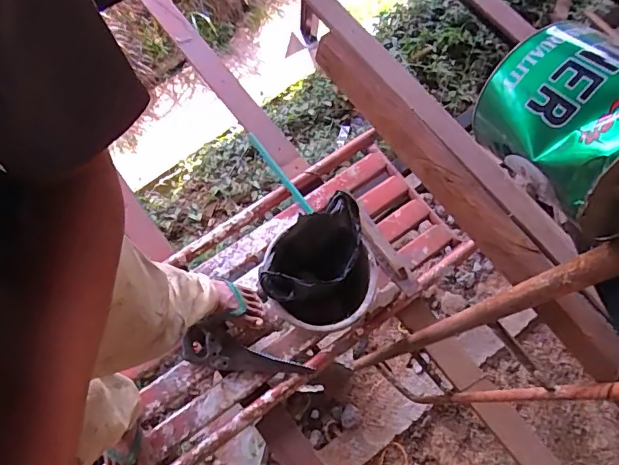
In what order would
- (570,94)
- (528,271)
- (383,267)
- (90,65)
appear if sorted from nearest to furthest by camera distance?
(90,65), (570,94), (528,271), (383,267)

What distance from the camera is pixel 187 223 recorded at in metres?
2.876

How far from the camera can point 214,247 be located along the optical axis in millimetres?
1409

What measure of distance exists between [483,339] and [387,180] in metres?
1.291

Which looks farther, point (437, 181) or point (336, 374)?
point (336, 374)

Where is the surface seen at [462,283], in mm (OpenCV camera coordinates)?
(824, 275, 2576)

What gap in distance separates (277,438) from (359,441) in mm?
1105

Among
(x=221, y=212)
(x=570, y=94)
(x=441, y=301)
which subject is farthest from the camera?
(x=221, y=212)

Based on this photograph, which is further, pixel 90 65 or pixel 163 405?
pixel 163 405

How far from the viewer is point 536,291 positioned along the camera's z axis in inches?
29.12

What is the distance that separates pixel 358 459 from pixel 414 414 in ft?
1.136

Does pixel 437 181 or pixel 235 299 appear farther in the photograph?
pixel 235 299

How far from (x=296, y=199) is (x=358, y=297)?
0.435 meters

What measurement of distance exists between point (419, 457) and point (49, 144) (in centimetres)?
233.8

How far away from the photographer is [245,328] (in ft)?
4.336

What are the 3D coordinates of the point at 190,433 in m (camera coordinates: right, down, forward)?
(-0.316, 0.530, 1.230)

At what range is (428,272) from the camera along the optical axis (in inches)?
56.66

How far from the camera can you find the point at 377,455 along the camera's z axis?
2232 mm

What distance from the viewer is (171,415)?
124.3 centimetres

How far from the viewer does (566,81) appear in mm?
550

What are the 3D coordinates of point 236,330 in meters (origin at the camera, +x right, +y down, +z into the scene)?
(-0.207, 0.276, 1.325)

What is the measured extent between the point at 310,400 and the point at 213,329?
1.065 meters

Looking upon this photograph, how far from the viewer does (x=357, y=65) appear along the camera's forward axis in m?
0.893
